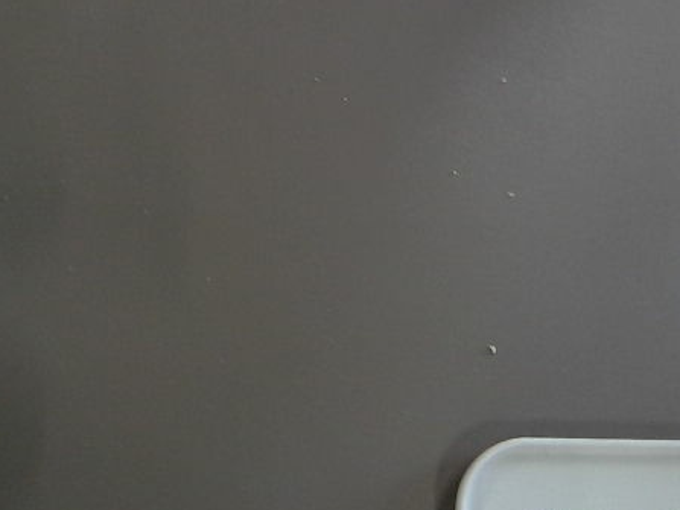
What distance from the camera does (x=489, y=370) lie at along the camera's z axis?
0.352 m

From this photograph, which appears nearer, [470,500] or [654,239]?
[470,500]

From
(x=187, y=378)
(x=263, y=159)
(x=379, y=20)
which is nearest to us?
(x=187, y=378)

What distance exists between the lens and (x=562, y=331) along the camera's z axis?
1.189ft

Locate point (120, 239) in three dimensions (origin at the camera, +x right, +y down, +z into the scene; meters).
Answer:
(-0.105, -0.007, 0.336)

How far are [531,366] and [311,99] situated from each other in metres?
0.175

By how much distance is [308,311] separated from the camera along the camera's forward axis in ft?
1.128

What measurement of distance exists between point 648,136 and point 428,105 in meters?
0.124

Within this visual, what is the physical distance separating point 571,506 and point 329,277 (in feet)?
0.532

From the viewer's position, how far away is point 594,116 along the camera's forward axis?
1.269ft

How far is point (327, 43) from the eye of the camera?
37.1 cm

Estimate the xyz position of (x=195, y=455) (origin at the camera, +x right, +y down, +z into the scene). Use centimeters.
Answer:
(-6.7, 9.3, 32.4)

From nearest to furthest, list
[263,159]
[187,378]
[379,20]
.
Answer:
1. [187,378]
2. [263,159]
3. [379,20]

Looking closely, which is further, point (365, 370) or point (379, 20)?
point (379, 20)

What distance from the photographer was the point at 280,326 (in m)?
0.340

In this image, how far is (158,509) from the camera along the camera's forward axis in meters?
0.317

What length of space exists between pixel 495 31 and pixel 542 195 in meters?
0.093

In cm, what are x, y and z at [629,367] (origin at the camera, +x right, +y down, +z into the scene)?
(14.8, 5.8, 36.4)

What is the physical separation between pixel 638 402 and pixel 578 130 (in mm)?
146

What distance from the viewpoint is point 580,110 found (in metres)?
0.386

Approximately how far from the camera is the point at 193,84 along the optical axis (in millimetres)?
356

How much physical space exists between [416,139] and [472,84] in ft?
0.146

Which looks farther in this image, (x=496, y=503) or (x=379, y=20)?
(x=379, y=20)
